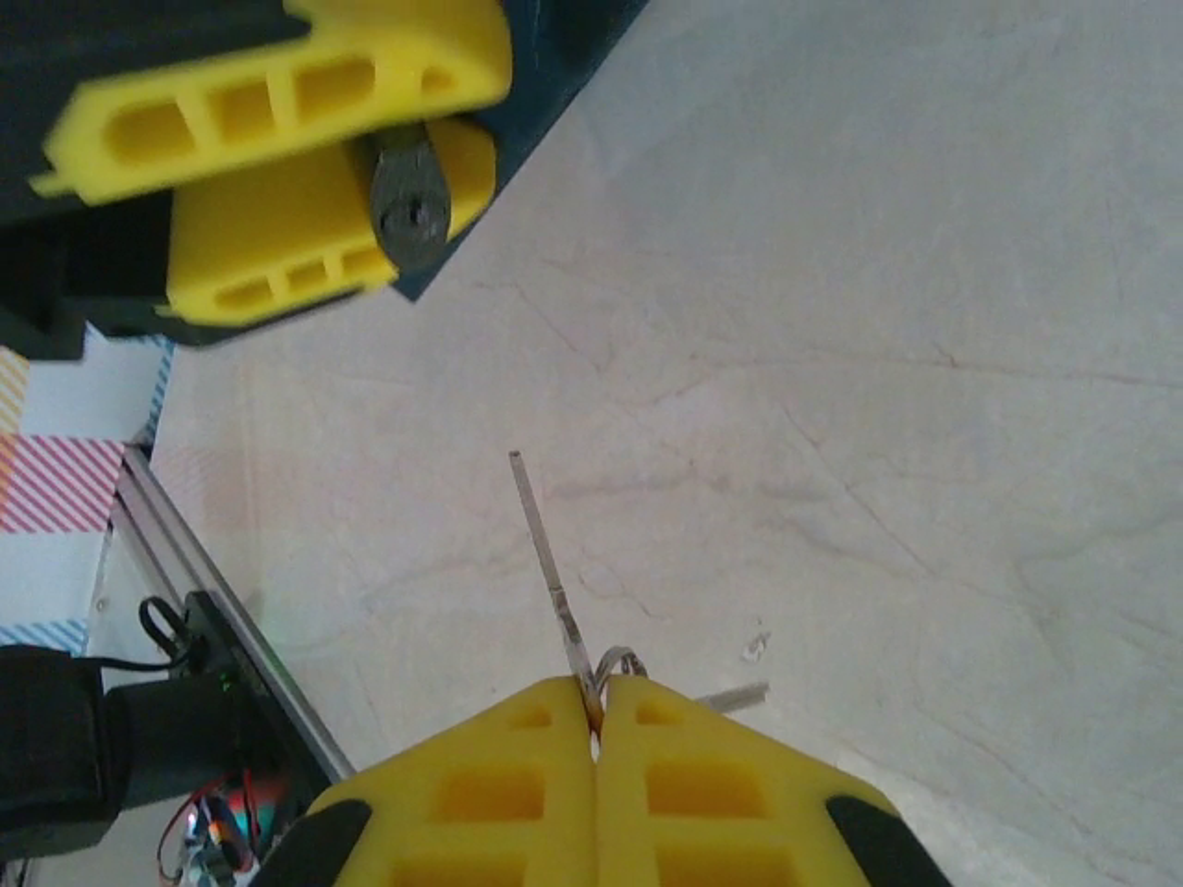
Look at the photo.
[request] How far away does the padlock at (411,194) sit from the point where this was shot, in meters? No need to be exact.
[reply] roughly 0.11 meters
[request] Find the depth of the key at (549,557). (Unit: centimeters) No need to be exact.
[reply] roughly 25 centimeters
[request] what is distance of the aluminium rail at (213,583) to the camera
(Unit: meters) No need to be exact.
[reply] roughly 0.47 meters
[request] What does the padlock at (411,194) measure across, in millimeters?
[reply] roughly 12 millimeters
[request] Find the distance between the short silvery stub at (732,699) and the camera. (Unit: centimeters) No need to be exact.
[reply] roughly 21 centimeters
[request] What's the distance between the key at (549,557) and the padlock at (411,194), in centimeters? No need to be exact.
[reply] roughly 16 centimeters
